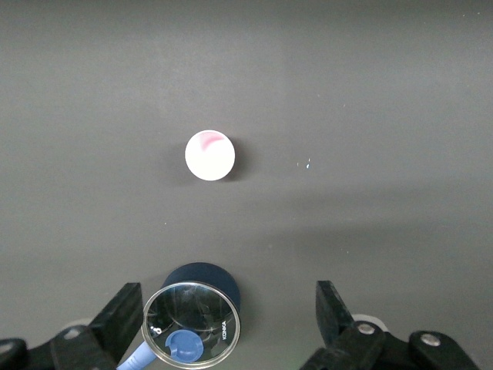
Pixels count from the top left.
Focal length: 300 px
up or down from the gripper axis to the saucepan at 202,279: Down
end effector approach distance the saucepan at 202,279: 13.7 in
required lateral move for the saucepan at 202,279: Left
